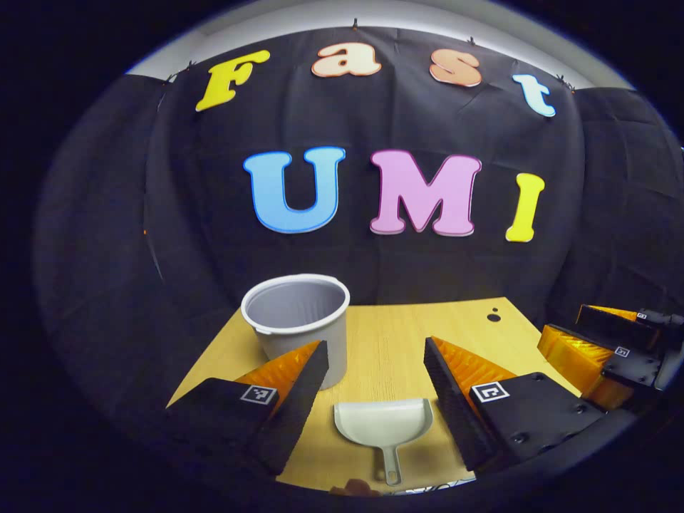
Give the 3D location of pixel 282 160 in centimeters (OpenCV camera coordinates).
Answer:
(-15.1, -26.3, 49.9)

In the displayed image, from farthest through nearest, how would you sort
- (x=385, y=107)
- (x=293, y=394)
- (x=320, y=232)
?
(x=320, y=232) > (x=385, y=107) > (x=293, y=394)

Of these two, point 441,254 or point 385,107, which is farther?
point 441,254

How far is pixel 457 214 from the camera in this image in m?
0.53

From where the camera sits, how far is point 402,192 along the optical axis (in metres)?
0.52

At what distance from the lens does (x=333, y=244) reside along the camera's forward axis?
1.997ft

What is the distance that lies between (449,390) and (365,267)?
22.06 inches

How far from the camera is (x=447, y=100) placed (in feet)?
1.24

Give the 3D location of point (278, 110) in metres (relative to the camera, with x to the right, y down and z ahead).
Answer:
(-0.166, -0.395, 0.430)

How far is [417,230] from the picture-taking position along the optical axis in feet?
1.86

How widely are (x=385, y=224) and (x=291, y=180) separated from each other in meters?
0.27

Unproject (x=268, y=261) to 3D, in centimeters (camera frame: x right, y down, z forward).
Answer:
(-21.8, 1.5, 65.2)

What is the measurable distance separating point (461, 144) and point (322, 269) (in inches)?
21.15

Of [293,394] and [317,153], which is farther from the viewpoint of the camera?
[317,153]

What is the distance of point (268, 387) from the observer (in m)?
0.09

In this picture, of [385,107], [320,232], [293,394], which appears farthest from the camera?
[320,232]

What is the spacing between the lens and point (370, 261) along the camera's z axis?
24.70 inches

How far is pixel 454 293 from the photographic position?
26.04 inches

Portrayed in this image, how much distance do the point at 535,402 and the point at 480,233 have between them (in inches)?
24.18

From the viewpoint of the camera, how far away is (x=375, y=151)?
0.47 m

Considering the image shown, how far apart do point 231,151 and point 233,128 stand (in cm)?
7.2

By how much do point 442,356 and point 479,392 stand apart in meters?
0.04

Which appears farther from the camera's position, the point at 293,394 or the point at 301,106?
the point at 301,106
